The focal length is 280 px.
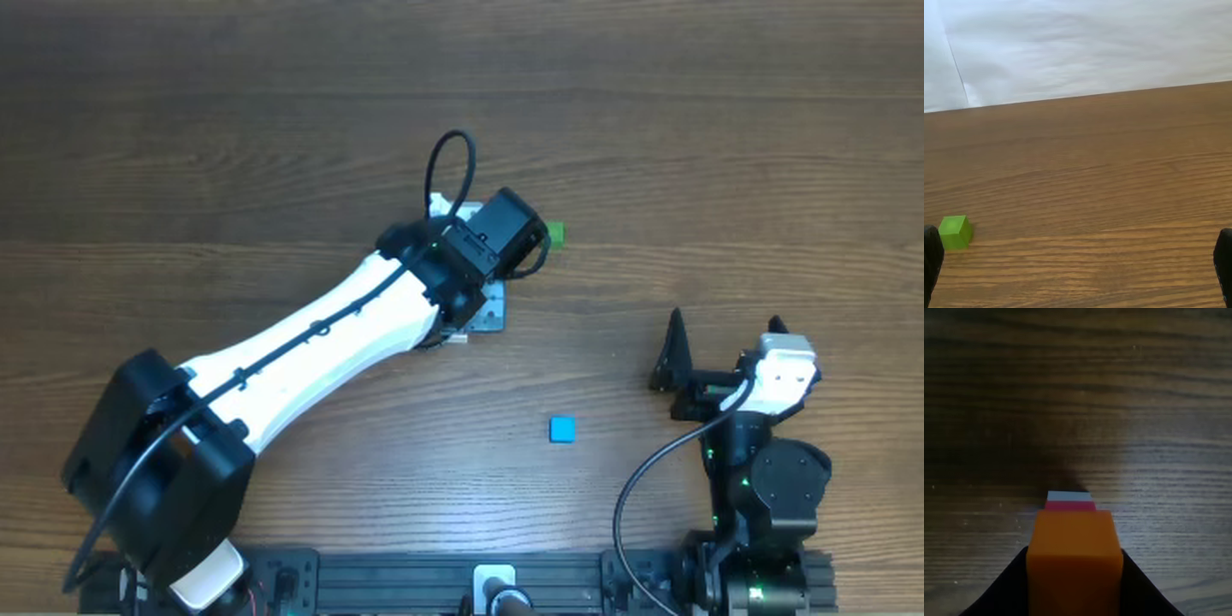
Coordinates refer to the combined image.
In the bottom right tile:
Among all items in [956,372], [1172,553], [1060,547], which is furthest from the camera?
[1172,553]

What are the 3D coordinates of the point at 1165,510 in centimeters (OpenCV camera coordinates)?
(5.6, 3.1, 17.7)

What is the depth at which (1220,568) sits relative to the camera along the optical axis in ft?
0.611

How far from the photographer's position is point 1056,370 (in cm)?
15.9

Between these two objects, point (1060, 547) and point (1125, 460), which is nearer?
point (1060, 547)

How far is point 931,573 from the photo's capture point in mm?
176

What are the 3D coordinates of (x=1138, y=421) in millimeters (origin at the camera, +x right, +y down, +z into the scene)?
(36, -24, 166)

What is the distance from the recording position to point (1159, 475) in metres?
0.173

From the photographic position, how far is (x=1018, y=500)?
17.1 cm

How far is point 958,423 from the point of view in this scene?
16.1 centimetres

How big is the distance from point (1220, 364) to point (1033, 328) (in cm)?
11.0

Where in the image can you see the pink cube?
(1070, 507)

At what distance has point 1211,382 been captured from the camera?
165 mm

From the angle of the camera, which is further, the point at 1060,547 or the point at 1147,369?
the point at 1147,369

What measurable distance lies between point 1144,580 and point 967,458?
0.420 feet

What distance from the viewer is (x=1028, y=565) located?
0.080 meters

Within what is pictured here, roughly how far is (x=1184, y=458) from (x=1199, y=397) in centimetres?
3.7

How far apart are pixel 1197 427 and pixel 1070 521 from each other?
11.1 cm
